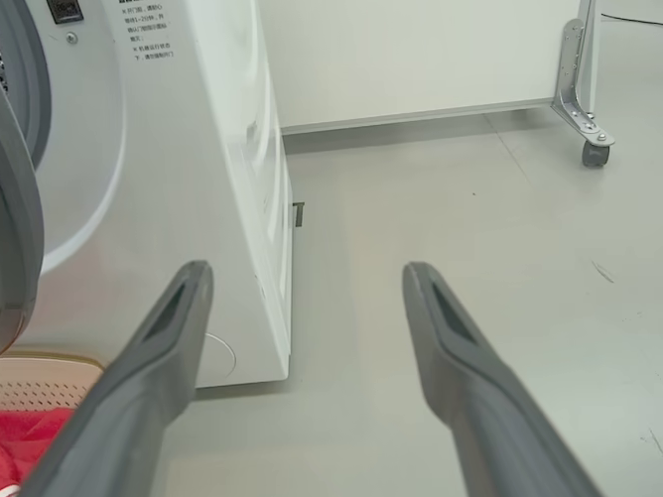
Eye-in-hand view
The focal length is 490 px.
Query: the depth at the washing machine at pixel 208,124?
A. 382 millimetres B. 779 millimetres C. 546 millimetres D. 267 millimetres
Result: A
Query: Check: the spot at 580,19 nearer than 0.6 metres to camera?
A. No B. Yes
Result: A
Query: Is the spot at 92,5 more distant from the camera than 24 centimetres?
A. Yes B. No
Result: A
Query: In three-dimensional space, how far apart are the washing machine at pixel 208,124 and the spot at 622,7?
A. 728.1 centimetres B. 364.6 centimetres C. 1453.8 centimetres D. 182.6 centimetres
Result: D
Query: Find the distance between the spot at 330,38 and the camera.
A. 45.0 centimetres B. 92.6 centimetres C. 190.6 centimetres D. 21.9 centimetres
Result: B
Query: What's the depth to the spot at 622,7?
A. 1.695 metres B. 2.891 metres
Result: A
